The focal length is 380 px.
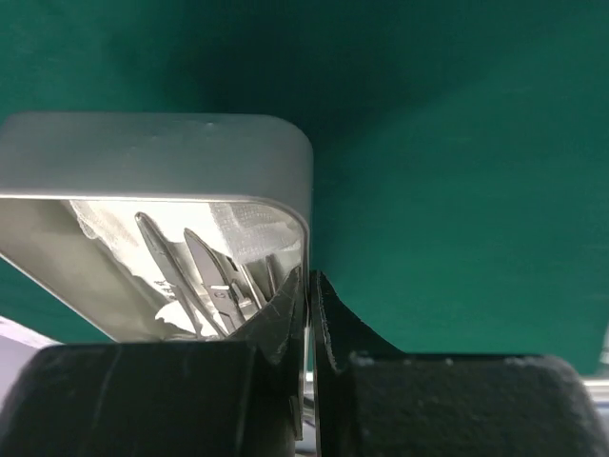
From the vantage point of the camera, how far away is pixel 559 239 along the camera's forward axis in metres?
0.189

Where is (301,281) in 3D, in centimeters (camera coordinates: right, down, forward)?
(-0.4, 1.6, 13.0)

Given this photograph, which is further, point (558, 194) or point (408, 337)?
point (408, 337)

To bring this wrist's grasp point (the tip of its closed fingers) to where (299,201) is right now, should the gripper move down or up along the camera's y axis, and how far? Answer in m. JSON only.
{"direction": "up", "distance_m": 0.027}

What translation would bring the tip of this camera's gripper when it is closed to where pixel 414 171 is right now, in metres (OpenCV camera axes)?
(0.047, -0.046, 0.019)

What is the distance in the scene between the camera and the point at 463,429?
0.096ft

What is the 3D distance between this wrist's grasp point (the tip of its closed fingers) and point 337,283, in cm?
11.2

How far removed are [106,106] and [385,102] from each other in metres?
0.121

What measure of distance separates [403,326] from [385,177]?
16.3 cm

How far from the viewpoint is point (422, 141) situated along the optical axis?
15.4 cm

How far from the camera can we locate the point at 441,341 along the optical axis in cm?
30.9

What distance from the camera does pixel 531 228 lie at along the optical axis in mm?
186

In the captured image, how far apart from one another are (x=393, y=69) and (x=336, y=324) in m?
0.092

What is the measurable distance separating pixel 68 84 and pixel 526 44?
6.95 inches

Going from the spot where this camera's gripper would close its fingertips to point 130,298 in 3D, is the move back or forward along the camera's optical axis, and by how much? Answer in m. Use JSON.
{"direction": "forward", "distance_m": 0.036}

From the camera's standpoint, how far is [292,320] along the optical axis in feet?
0.314

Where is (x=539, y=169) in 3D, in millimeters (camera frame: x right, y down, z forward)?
(96, -27, 157)

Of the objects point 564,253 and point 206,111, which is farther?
point 564,253

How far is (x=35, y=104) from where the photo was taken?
0.553 ft

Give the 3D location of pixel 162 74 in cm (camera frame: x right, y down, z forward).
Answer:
(-5.9, -6.3, 14.7)

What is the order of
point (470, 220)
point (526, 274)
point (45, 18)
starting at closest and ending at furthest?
point (45, 18)
point (470, 220)
point (526, 274)

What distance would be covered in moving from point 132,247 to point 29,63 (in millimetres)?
87

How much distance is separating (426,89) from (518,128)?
0.040 meters

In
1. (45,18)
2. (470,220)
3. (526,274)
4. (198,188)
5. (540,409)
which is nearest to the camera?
(540,409)

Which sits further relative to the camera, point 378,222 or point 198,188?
point 378,222

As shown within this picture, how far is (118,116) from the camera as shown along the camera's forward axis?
0.108m

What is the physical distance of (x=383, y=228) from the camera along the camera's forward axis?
0.204 m
